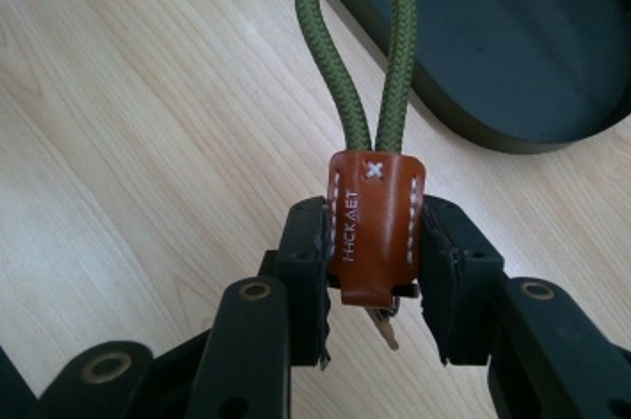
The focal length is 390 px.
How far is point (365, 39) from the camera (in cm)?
24.4
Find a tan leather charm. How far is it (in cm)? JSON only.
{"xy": [374, 199], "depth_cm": 9.2}
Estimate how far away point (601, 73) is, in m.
0.245
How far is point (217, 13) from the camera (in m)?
0.243
